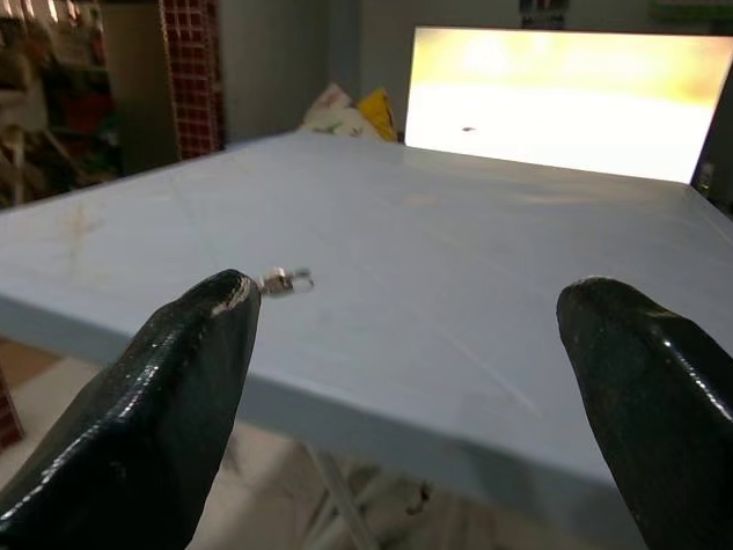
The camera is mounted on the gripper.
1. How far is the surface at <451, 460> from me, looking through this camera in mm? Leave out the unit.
249
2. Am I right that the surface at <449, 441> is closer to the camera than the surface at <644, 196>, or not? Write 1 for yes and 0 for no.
1
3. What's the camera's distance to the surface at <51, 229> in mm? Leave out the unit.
492
